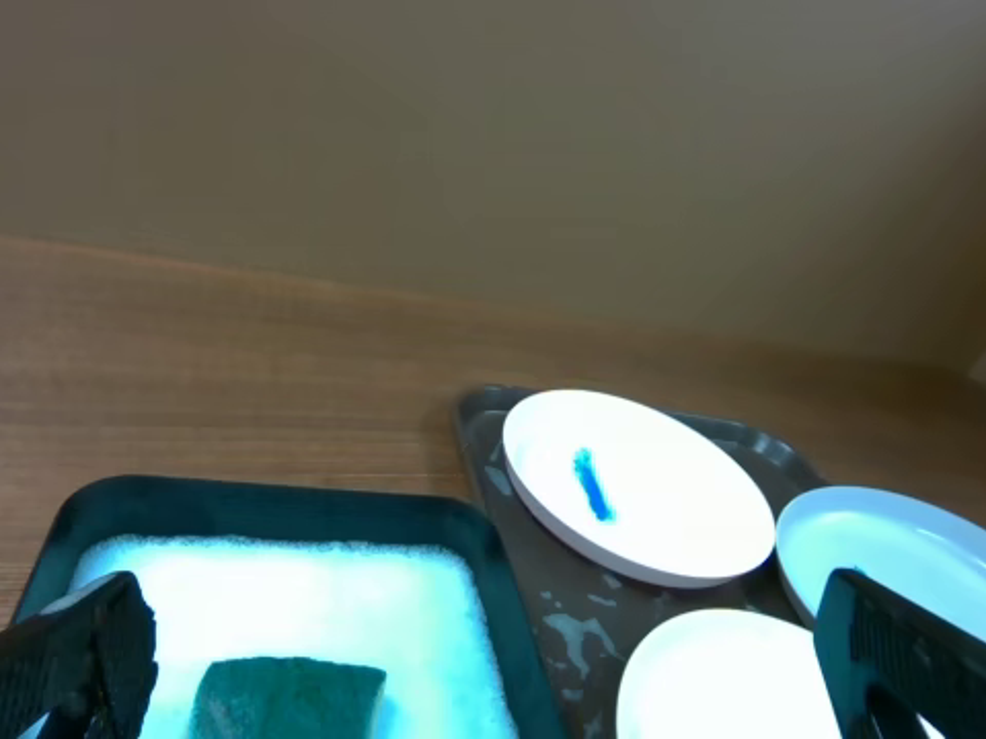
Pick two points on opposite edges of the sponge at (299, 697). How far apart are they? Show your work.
Real size ≈ 6.1 cm
Endpoints: (196, 697), (376, 697)
Apparent size = 376 − 196 = 180 px
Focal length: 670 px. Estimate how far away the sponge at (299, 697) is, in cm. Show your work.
Depth = focal length × real size / apparent size = 670 × 6.1 / 180 = 22.7 cm
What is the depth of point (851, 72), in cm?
63.8
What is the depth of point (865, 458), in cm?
60.2
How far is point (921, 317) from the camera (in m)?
0.862
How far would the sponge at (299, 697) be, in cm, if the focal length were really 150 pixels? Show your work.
Depth = focal length × real size / apparent size = 150 × 6.1 / 180 = 5.1 cm
